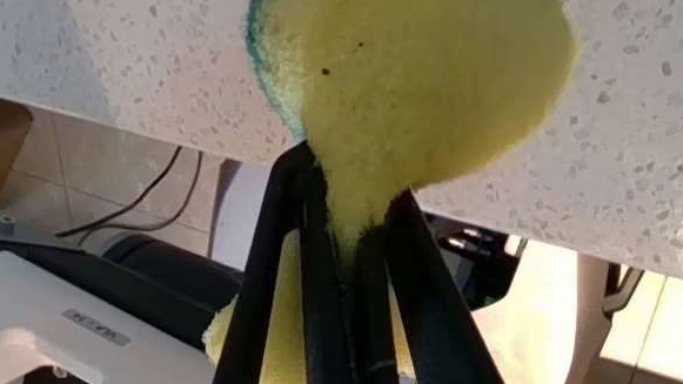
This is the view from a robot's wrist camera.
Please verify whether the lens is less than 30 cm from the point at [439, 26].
Yes.
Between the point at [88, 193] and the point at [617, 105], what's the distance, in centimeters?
Around 158.2 cm.
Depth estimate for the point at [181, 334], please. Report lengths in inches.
Around 16.1 in.
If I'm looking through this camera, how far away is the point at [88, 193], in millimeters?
Around 1664 mm.
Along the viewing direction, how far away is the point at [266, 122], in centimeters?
Around 27.3 cm.
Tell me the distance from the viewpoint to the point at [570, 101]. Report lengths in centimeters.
Around 22.5 cm.
